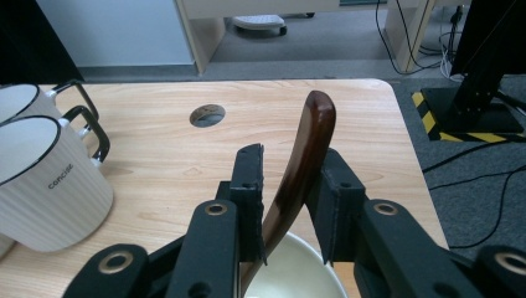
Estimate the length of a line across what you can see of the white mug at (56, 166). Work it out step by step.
Real span ~ 11.7 cm
Edges: (56, 119), (56, 250)
Span in pixels = 250 - 119 = 131 px
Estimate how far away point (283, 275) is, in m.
0.183
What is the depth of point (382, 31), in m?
1.693
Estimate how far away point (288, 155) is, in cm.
30.2
